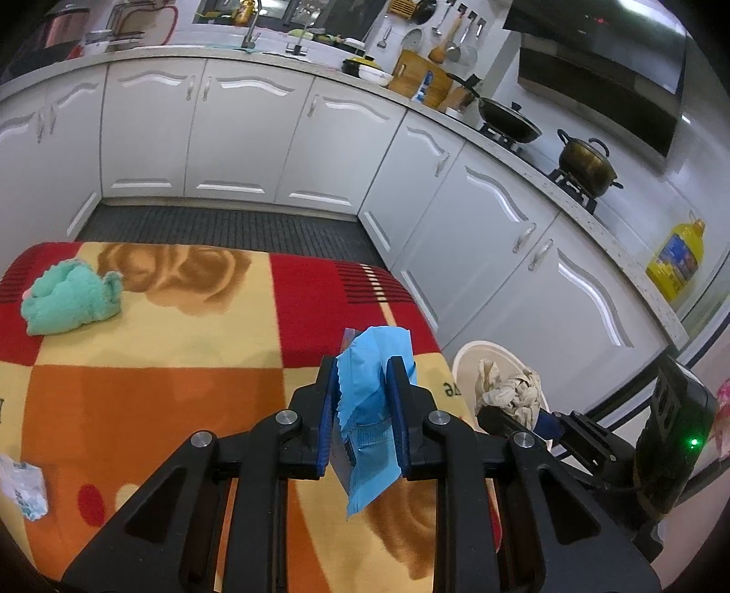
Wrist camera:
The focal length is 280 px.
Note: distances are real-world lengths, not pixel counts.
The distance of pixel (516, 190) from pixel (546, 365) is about 49.5 centimeters.
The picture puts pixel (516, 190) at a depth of 68.2 centimeters.
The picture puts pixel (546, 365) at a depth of 61.1 centimeters.
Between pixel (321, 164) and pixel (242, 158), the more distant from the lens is pixel (321, 164).
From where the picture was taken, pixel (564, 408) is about 54.5 centimeters away.
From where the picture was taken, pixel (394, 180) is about 120.8 centimeters away.
